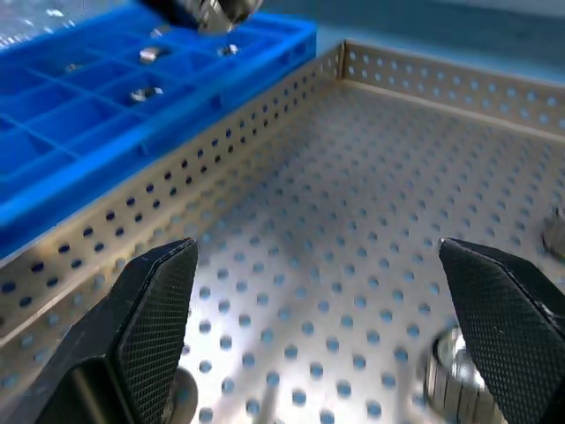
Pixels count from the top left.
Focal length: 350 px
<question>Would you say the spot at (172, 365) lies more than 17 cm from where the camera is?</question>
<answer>No.</answer>
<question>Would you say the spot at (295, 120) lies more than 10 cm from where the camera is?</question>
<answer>Yes.</answer>
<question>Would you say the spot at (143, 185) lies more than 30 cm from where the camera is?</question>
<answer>No.</answer>
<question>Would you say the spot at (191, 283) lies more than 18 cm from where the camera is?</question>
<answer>No.</answer>
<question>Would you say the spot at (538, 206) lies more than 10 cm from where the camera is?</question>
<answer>Yes.</answer>
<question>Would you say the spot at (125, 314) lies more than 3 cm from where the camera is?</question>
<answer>Yes.</answer>
